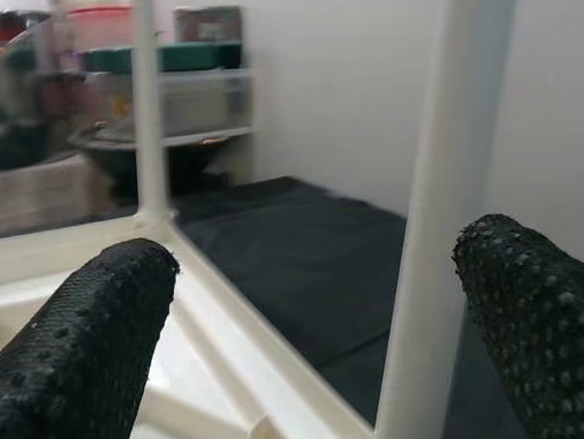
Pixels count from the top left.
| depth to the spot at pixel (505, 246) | 8.6 cm |
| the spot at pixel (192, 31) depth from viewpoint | 118.4 cm |
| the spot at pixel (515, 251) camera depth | 8.3 cm |
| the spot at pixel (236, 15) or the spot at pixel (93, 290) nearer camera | The spot at pixel (93, 290) |
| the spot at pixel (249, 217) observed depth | 84.7 cm |
